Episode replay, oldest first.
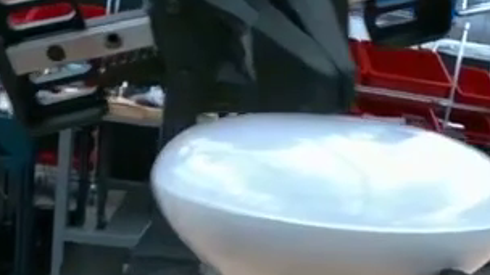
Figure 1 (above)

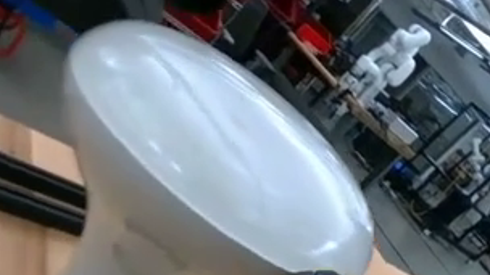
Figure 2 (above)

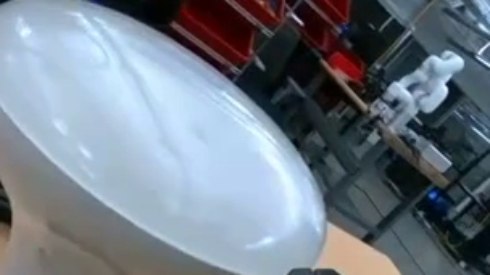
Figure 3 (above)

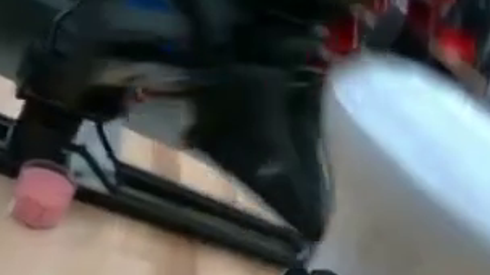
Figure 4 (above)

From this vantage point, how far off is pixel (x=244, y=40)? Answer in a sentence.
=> In camera coordinates, pixel (x=244, y=40) has a depth of 24.3 centimeters.
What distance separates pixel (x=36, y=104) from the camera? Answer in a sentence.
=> The estimated depth of pixel (x=36, y=104) from the camera is 50.3 centimeters.
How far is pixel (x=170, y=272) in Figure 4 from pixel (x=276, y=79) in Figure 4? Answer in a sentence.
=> The estimated distance from pixel (x=276, y=79) in Figure 4 to pixel (x=170, y=272) in Figure 4 is 32.9 centimeters.
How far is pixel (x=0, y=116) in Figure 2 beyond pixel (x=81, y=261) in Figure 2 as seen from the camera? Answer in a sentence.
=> Along the optical axis, pixel (x=0, y=116) in Figure 2 is offset behind pixel (x=81, y=261) in Figure 2 by 51.1 centimeters.
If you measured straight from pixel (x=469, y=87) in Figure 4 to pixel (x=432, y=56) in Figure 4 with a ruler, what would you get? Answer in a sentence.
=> The real-world distance between pixel (x=469, y=87) in Figure 4 and pixel (x=432, y=56) in Figure 4 is approximately 35.2 centimeters.
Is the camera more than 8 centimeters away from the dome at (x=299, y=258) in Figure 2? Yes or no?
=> Yes
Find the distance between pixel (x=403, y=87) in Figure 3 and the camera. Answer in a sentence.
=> The camera is separated from pixel (x=403, y=87) in Figure 3 by 324.2 centimeters.
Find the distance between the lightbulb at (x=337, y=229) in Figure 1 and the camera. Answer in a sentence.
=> The estimated depth of the lightbulb at (x=337, y=229) in Figure 1 from the camera is 10.5 centimeters.
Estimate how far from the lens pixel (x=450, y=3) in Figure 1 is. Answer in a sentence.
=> The camera sees pixel (x=450, y=3) in Figure 1 at a depth of 22.3 centimeters.
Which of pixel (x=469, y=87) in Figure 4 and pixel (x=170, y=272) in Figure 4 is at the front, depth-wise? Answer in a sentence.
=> Comparing how far pixel (x=469, y=87) in Figure 4 and pixel (x=170, y=272) in Figure 4 are from the camera, the nearer is pixel (x=170, y=272) in Figure 4.
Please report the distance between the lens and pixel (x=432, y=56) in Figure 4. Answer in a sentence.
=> Along the camera's viewing axis, pixel (x=432, y=56) in Figure 4 is 376.6 centimeters out.
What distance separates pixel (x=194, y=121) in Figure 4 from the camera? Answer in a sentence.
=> The camera is separated from pixel (x=194, y=121) in Figure 4 by 25.8 centimeters.
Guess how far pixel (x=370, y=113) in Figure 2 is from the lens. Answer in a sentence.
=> The distance from the camera to pixel (x=370, y=113) in Figure 2 is 340.5 centimeters.
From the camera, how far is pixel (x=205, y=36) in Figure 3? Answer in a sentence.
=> Pixel (x=205, y=36) in Figure 3 appears at a camera distance of 324.9 centimeters.
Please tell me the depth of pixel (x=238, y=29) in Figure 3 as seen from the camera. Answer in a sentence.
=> In camera coordinates, pixel (x=238, y=29) in Figure 3 has a depth of 332.6 centimeters.
